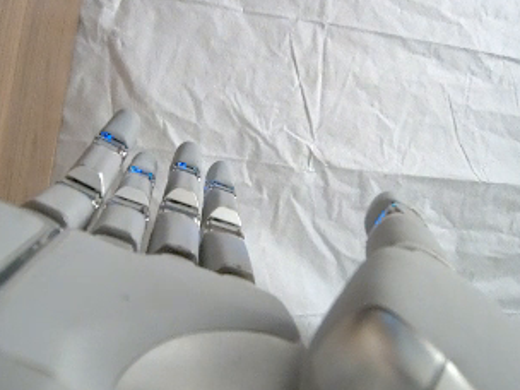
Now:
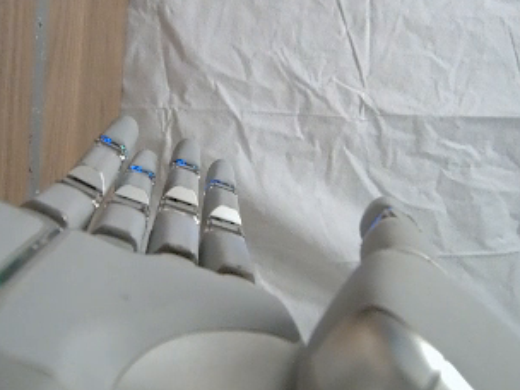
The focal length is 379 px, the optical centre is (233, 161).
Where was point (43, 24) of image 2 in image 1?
out of view
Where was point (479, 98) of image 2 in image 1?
[420, 158]
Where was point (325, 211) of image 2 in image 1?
[269, 261]
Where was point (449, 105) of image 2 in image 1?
[392, 162]
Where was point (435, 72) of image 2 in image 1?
[381, 130]
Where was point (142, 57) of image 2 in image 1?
[88, 88]
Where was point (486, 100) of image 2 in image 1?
[426, 160]
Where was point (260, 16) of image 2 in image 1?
[215, 59]
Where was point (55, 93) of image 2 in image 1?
out of view
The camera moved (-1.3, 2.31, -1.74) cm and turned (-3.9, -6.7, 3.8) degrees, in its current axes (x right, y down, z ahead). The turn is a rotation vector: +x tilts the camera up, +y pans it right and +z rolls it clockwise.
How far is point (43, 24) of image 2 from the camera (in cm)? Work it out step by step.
In image 1: out of view, so can't triangulate
Depth by eye ≈ 29.8 cm
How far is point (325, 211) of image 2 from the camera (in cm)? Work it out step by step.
In image 1: (269, 261)
Lens distortion: small, but non-square pixels can throw off triangulation
Depth by eye ≈ 57.4 cm
